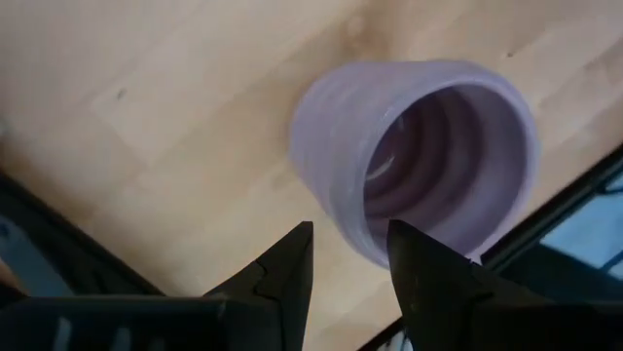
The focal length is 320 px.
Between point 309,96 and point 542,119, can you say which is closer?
point 309,96

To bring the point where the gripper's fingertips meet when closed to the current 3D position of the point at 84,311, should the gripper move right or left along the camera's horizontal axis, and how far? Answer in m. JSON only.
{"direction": "left", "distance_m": 0.036}

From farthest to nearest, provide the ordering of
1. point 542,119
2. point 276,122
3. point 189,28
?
1. point 542,119
2. point 276,122
3. point 189,28

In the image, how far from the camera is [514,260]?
0.289m

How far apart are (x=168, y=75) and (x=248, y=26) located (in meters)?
0.052

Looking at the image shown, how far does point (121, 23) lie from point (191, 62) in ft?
0.122

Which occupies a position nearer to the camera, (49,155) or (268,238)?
(49,155)

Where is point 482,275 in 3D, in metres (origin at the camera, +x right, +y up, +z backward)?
(0.035, -0.020, -0.064)

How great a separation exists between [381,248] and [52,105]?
18.2 cm

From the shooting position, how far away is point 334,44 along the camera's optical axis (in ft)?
0.619

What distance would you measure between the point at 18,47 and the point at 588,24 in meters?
0.356

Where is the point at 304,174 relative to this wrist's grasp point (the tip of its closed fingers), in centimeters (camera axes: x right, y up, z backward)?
(-1.6, 2.2, -7.9)

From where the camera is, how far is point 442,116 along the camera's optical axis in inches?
6.35

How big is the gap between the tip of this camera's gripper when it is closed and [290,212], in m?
0.113

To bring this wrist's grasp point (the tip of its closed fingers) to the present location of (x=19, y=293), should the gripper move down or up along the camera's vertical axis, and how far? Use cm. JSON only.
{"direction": "down", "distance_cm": 4.5}

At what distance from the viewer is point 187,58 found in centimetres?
17.2

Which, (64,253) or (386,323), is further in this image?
(386,323)

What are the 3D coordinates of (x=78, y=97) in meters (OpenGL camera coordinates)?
(-0.126, 0.043, -0.166)

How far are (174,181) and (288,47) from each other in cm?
10.6

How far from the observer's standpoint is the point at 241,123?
19.1 cm

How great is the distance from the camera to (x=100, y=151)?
17.8 cm

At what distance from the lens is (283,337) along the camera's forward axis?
0.219 ft

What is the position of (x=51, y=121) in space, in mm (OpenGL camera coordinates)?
(-141, 31, -167)

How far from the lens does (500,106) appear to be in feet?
0.383

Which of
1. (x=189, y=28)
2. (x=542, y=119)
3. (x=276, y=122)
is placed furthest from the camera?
(x=542, y=119)

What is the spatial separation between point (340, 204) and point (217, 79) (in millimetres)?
111

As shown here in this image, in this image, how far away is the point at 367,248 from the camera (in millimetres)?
117
